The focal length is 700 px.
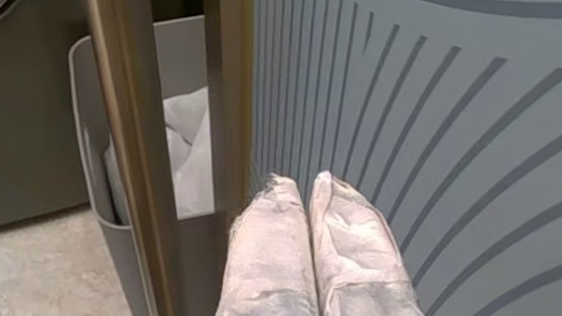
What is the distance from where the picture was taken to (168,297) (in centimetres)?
40.4

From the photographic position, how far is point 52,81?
29.89 inches

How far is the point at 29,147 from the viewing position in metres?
0.809

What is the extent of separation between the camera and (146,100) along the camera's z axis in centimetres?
29.0

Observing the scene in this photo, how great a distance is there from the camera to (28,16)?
698 millimetres

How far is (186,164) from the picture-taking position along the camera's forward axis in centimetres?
74.8

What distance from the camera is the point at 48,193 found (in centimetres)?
86.9

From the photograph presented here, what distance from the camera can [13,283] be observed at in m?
0.853

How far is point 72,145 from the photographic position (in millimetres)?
830
